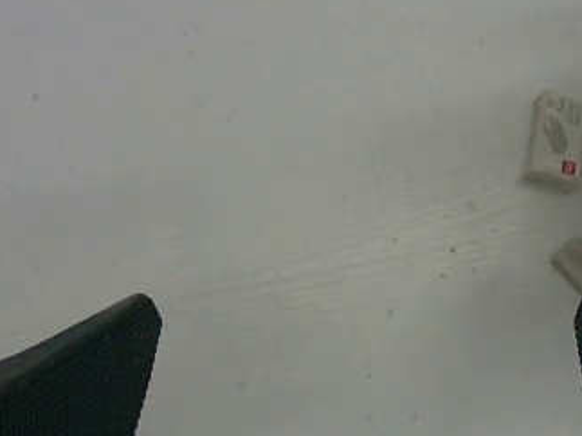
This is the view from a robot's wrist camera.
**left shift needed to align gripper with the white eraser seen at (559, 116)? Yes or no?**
No

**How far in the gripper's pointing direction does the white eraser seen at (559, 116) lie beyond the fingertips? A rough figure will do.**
Roughly 0.24 metres

